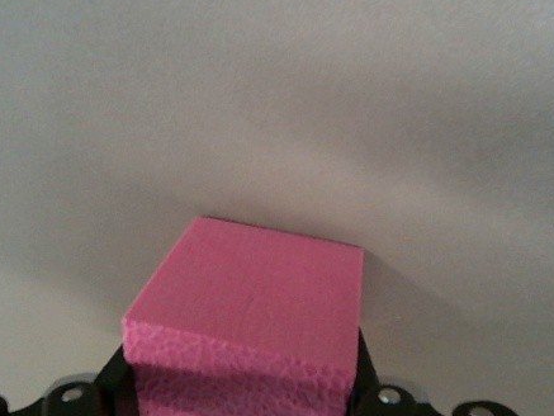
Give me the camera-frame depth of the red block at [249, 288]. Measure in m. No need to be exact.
0.14 m
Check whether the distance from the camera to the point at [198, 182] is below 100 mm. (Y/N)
N
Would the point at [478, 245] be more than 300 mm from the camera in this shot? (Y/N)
N
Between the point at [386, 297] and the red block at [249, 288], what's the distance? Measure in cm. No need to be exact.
6 cm
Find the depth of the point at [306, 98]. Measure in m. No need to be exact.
0.15 m
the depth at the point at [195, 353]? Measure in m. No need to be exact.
0.13 m
